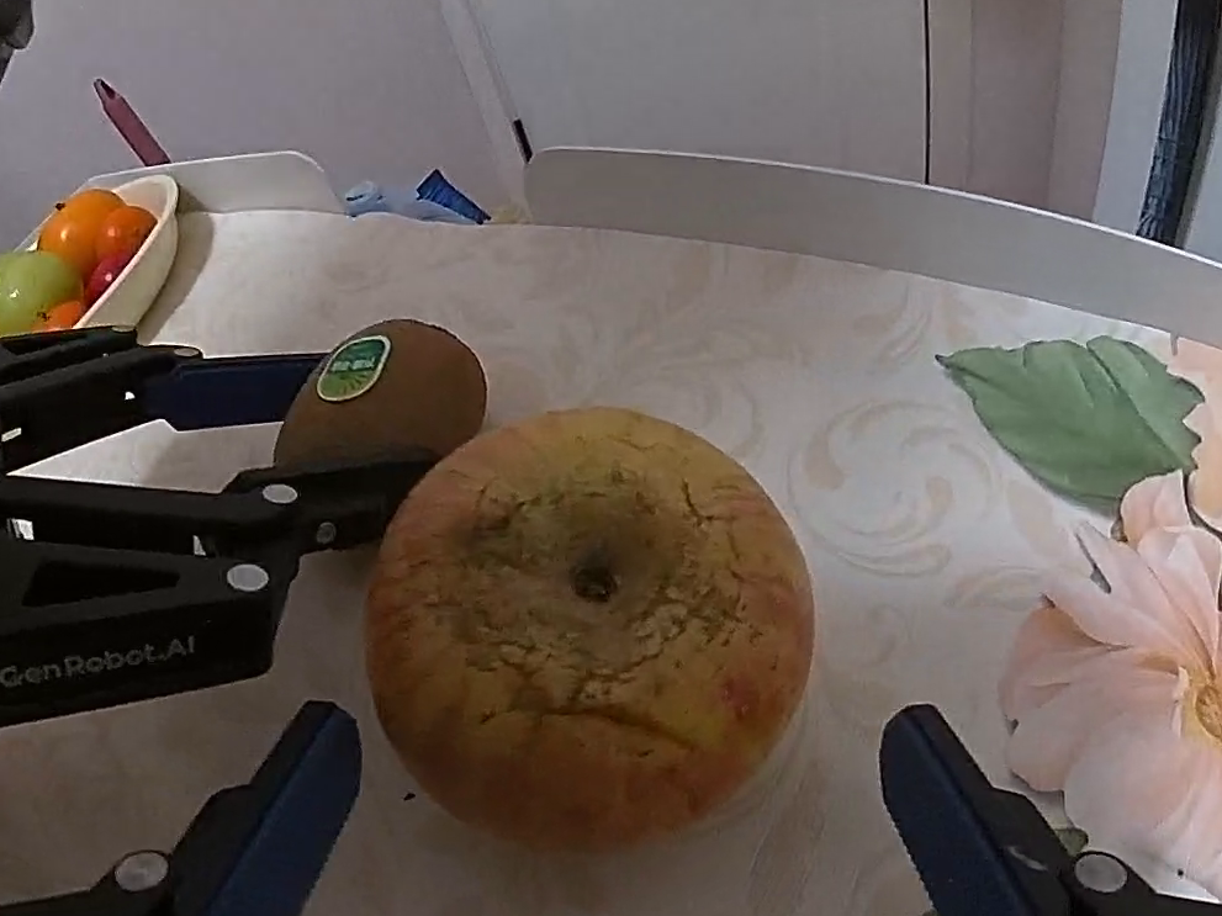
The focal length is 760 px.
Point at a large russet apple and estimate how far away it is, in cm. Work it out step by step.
Position in the image: (588, 599)
Edge pixels: (366, 628), (813, 628)
Size in pixels = 813 - 366 = 447 px
Actual size ≈ 6.3 cm
Depth = focal length × actual size / size in pixels = 760 × 6.3 / 447 = 10.7 cm
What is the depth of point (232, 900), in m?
0.067
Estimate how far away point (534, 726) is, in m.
0.090
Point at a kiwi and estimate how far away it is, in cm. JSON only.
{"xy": [403, 382], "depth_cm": 17.0}
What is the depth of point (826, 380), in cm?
18.3
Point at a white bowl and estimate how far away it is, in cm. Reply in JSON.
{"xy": [122, 305], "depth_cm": 26.9}
